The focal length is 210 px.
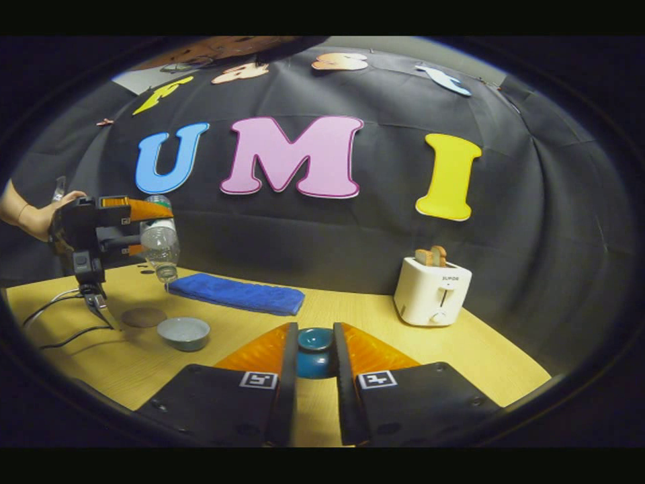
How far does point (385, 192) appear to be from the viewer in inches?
19.26

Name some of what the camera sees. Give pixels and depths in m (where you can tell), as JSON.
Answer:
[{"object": "folded blue towel", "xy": [236, 294], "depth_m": 0.436}, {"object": "bottle", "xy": [160, 242]}, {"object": "coaster", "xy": [144, 316]}, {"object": "white toaster", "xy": [433, 290], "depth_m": 0.343}, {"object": "blue teacup lid", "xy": [314, 364], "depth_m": 0.102}, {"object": "grey teacup", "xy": [183, 333], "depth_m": 0.223}]

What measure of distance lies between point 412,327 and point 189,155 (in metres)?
0.832

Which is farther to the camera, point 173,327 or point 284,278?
point 284,278

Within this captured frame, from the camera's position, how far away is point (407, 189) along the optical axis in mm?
482

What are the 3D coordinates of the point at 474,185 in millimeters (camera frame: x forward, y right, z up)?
(450, 461, 207)

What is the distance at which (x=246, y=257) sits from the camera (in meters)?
0.560

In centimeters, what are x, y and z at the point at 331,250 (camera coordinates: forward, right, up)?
(53.7, 2.4, -2.5)

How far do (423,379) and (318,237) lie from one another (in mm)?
486

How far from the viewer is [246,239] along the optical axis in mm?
546

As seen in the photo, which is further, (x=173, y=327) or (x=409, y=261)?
(x=409, y=261)

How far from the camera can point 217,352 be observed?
0.222 meters

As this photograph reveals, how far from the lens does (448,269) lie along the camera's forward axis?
362 millimetres

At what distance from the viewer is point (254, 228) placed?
21.13 inches

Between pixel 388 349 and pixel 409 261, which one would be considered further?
pixel 409 261

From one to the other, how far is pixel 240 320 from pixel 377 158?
0.527 metres

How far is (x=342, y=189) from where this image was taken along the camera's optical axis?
1.613ft

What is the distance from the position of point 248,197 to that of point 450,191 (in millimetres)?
562
